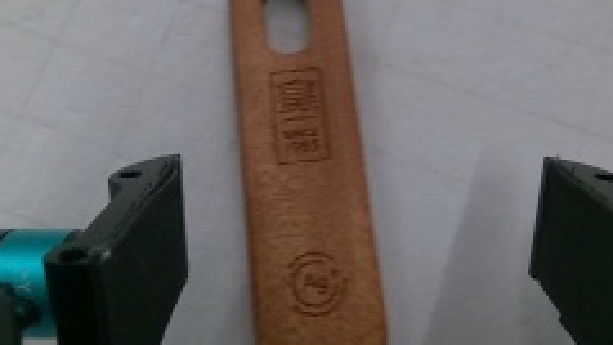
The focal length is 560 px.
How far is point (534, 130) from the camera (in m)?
0.123
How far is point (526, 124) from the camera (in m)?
0.123
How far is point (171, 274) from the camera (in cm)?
8.9
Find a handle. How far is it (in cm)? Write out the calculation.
Position in the image: (320, 315)
Opposite edges: (248, 211), (366, 203)
Span in pixels = sqrt((366 - 248)**2 + (211 - 203)**2) = 118 px
Real span ~ 2.3 cm
Distance = focal length * real span / span in pixels = 560 * 2.3 / 118 = 10.9 cm
